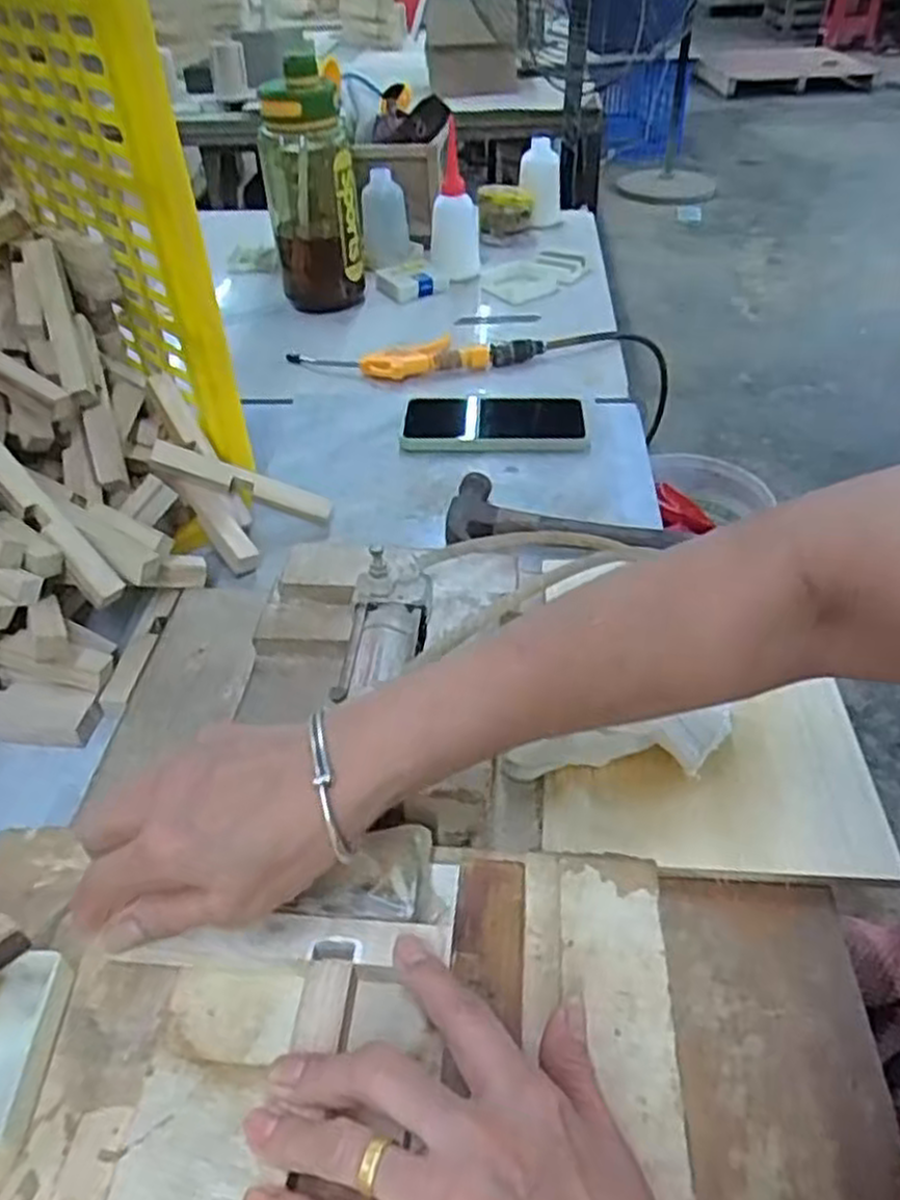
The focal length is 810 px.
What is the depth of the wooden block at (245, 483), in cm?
62.9
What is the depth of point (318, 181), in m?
0.893
